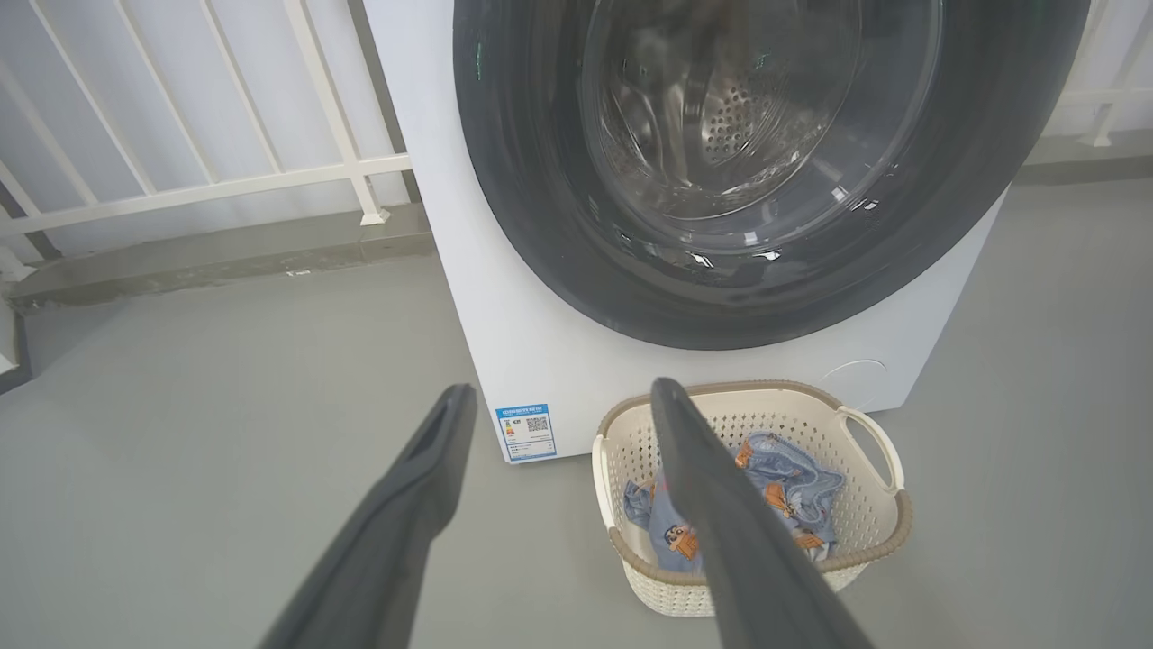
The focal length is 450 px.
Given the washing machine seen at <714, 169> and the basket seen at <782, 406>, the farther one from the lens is the basket.
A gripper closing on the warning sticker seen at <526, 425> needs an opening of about 0.063 metres.
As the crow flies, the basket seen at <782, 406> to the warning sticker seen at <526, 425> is 0.312 metres.
